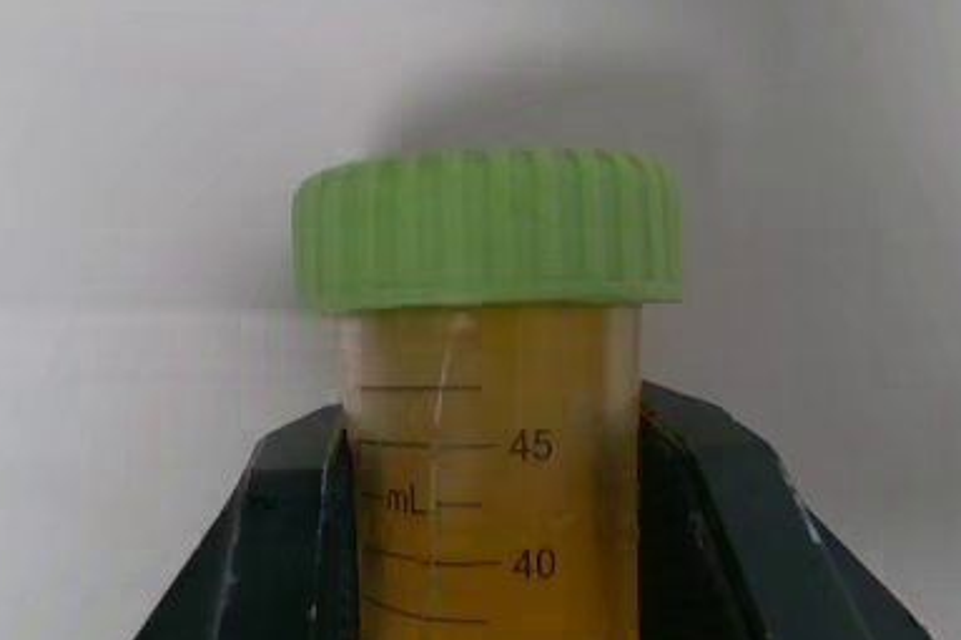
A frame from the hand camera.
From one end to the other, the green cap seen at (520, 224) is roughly 1.3 inches.
